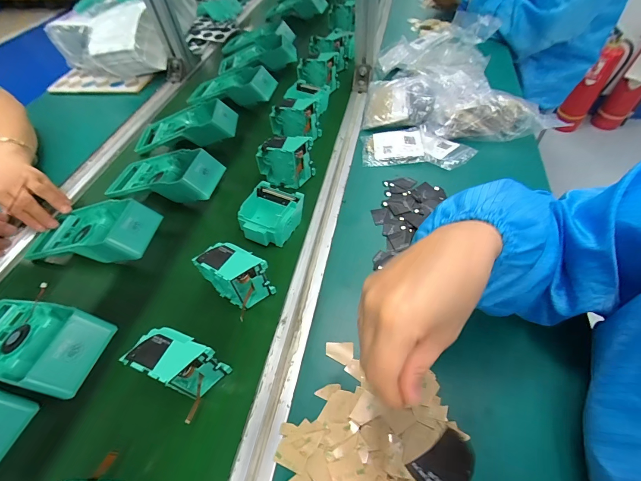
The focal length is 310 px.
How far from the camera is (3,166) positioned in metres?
0.488

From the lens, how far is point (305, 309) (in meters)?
0.371

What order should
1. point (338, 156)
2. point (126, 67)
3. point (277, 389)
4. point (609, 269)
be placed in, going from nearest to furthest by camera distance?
point (609, 269), point (277, 389), point (338, 156), point (126, 67)

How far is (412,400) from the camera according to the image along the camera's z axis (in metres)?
0.202

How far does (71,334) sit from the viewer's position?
32.4 centimetres

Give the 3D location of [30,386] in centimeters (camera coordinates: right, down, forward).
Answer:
(-27.6, 13.9, 29.8)

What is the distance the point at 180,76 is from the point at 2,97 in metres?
0.333

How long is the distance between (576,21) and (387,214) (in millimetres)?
746

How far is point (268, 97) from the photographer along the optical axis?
63.8cm

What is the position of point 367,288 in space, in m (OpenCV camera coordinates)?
(0.032, 0.032, 0.213)

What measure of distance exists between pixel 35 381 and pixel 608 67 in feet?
7.252

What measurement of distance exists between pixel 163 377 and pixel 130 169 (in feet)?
1.368

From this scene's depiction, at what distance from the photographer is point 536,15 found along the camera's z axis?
2.355 ft

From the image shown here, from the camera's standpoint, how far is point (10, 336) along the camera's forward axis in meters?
0.356

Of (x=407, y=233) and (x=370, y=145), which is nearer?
(x=407, y=233)

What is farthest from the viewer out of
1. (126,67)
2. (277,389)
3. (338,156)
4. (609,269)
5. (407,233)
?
(126,67)

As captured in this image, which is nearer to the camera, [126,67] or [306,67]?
[306,67]

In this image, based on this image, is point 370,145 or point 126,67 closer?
point 370,145

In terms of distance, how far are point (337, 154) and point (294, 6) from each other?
26.77 inches

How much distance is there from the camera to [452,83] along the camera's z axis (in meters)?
0.580

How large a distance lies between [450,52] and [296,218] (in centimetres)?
54.8

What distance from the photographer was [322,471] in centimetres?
27.6

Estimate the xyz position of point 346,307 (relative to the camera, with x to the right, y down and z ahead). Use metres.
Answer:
(0.030, 0.079, 0.369)
